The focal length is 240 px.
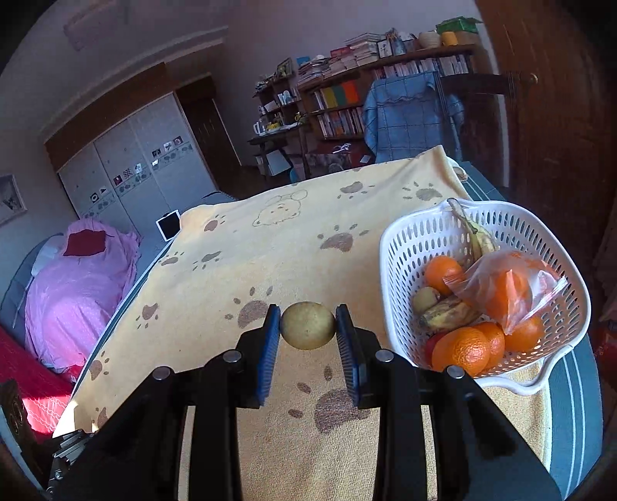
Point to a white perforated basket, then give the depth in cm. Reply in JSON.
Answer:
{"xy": [401, 246], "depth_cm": 21.1}

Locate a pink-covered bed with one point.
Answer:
[77, 277]

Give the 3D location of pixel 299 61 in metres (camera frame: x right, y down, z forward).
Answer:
(-0.064, -1.765, 1.663)

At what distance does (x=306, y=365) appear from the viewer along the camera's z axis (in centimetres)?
20.5

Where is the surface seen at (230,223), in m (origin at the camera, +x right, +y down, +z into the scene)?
(-0.165, -0.065, 0.501)

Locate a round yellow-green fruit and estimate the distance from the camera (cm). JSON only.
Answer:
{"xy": [307, 325], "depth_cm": 11.4}

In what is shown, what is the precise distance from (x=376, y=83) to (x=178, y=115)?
3.279 metres

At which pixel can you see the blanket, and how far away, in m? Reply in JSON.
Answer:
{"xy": [270, 246], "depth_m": 0.374}

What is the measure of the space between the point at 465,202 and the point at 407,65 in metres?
1.407

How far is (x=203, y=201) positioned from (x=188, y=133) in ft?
5.899

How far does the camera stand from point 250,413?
0.179m

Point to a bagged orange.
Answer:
(509, 289)

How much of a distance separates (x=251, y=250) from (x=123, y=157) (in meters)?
3.876

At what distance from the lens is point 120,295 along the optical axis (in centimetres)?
116.5

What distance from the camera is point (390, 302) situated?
0.147 metres

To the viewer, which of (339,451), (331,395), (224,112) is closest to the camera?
(339,451)

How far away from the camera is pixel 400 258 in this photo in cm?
21.0

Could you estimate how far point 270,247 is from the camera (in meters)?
0.370

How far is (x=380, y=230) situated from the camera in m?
0.310

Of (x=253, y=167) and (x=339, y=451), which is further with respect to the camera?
(x=253, y=167)

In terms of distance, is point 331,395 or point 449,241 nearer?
point 331,395

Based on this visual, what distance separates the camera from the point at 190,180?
3.409 metres
